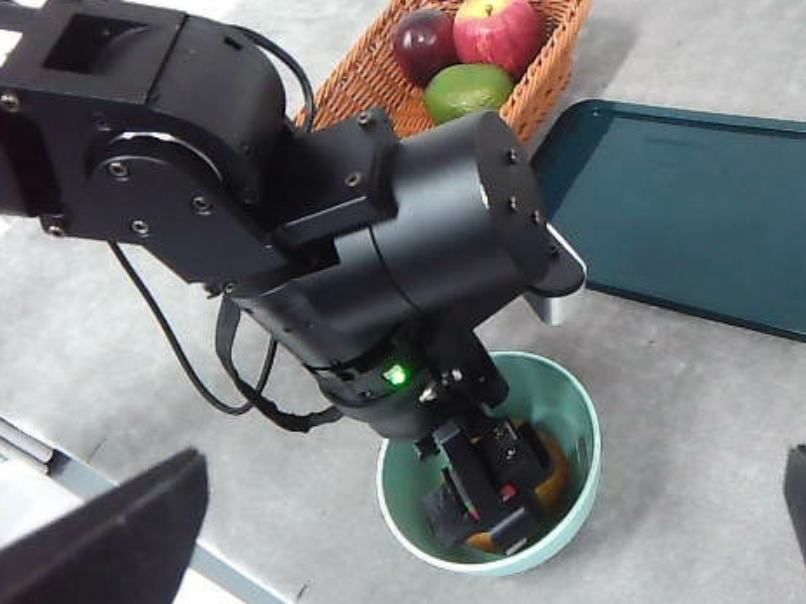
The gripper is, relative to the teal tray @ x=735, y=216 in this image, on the left.
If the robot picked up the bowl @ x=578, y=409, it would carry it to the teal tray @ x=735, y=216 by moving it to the right in the frame.
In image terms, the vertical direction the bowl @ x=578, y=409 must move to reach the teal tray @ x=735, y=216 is up.
